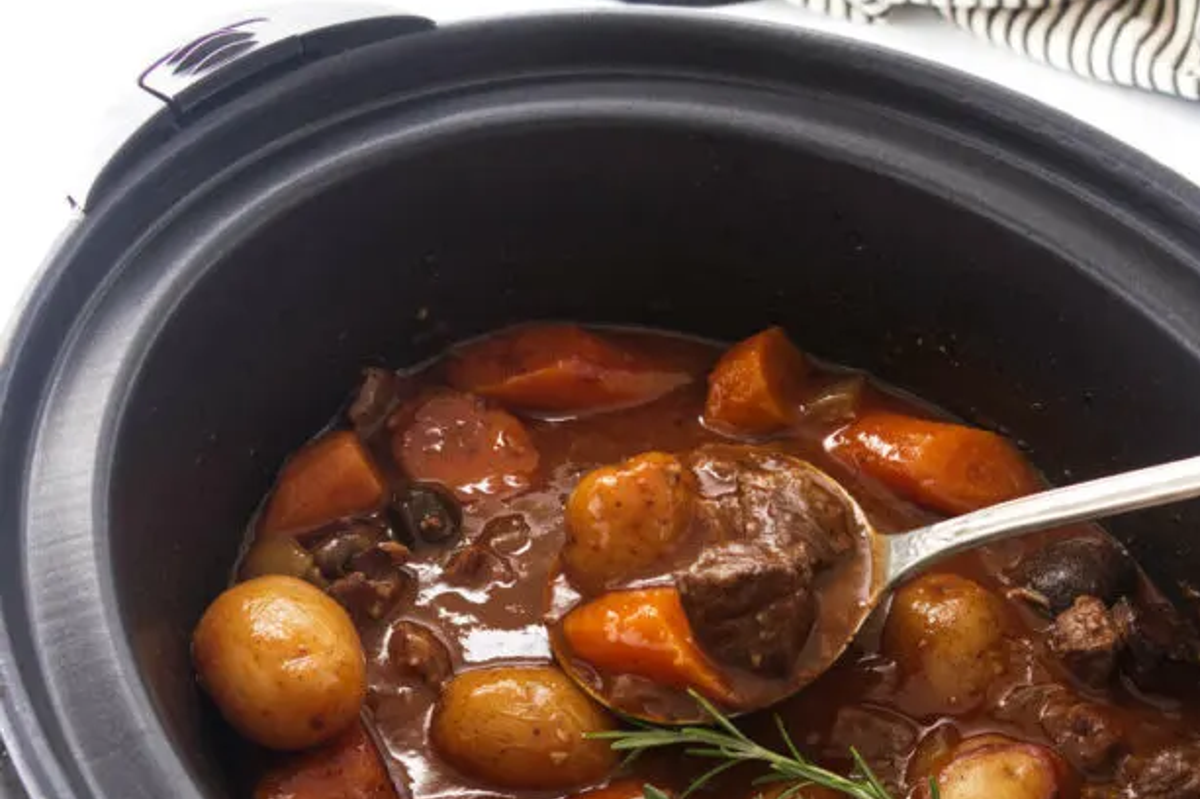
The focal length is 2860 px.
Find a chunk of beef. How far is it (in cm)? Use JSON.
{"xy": [772, 506], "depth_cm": 63.4}
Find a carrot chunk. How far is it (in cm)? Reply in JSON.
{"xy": [560, 371], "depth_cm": 68.4}
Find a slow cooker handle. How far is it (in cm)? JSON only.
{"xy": [224, 79], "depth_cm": 60.2}
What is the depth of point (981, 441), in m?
0.679
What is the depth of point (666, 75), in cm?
65.1
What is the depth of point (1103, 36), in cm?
78.6
